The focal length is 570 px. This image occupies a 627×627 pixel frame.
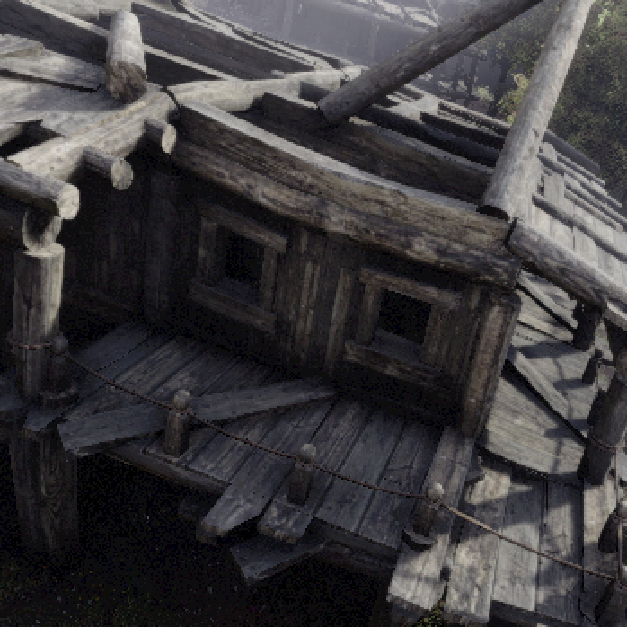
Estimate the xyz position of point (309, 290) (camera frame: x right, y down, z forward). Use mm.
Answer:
(7, -279, 8092)

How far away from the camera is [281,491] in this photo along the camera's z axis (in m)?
6.64

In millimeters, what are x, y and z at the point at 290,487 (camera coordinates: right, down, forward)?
(-239, 1989, 6445)

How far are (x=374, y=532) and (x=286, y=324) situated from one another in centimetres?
329

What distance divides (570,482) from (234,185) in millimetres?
6128

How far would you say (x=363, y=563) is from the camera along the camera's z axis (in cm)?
629

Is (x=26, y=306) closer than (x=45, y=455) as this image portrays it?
Yes

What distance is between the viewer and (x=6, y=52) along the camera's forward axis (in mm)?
7726

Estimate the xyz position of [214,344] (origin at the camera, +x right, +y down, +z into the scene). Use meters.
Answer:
(-1.39, 0.50, 8.88)

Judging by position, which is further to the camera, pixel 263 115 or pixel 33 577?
pixel 263 115

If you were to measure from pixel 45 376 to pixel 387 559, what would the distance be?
4.44 meters

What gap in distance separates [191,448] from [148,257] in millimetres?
2945

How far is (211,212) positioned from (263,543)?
432 centimetres

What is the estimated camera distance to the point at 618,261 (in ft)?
27.4

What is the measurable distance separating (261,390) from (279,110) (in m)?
4.72

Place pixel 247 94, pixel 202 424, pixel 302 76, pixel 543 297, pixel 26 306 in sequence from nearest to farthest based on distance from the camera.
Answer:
pixel 26 306, pixel 202 424, pixel 247 94, pixel 302 76, pixel 543 297

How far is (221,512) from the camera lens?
6.28 meters

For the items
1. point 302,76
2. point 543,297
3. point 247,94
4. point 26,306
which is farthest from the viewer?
point 543,297

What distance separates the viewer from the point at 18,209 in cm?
644

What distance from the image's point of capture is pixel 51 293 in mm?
6828

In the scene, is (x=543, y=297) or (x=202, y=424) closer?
(x=202, y=424)

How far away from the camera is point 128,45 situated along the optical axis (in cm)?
798

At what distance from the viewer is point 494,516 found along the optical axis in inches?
275
